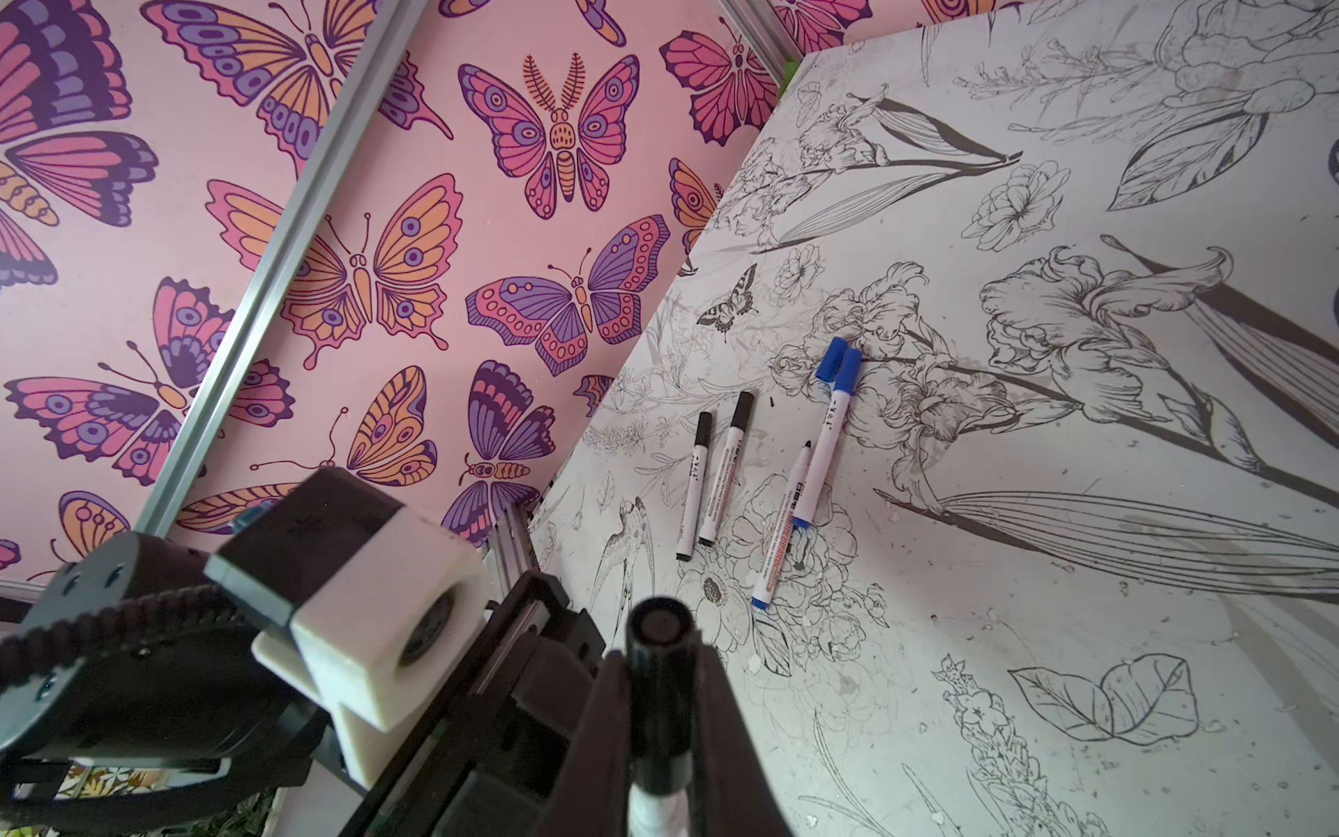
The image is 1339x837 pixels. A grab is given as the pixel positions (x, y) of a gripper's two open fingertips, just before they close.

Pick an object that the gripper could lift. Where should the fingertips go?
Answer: [[789, 467], [840, 479]]

